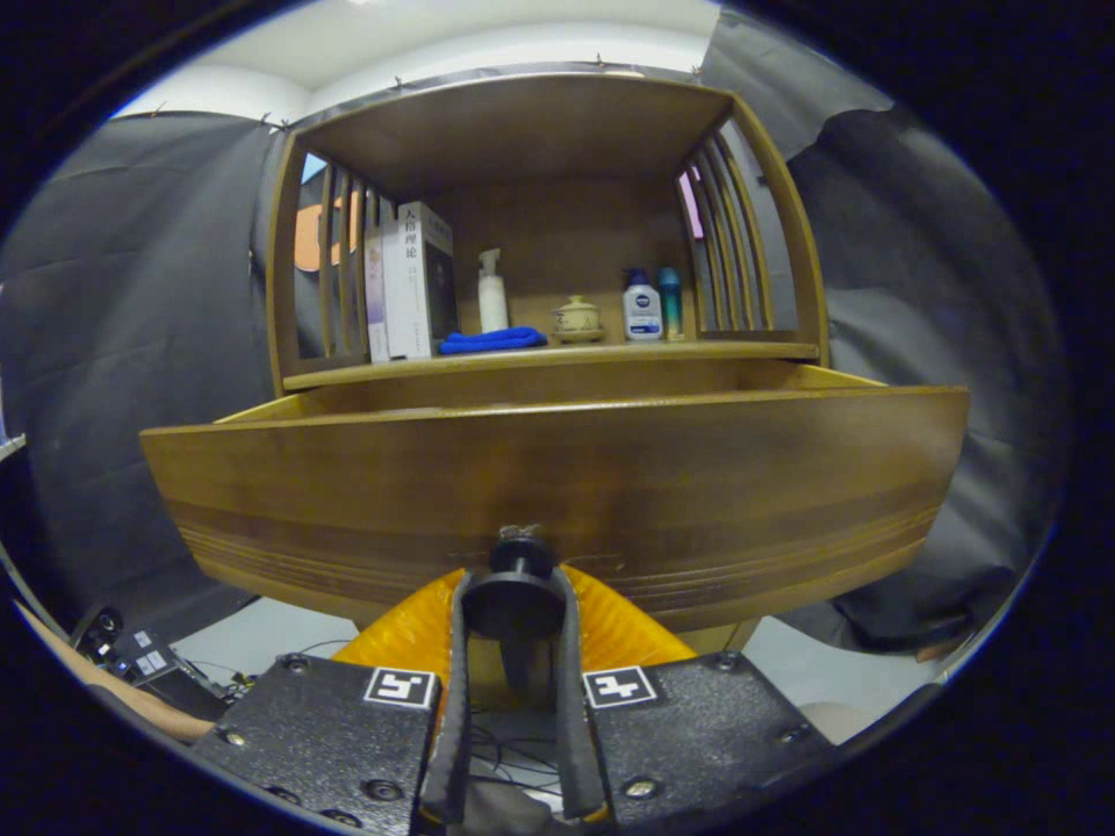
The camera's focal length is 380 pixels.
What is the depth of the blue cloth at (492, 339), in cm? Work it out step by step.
True size ≈ 14.2 cm
Edge pixels: (441, 344), (545, 335)
Size in the image = √((545 − 441)² + (344 − 335)²) = 104 px
Depth = focal length × true size / size in the image = 380 × 14.2 / 104 = 51.9 cm
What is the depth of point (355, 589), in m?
0.162
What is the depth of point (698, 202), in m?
0.421
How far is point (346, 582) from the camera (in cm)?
16.1
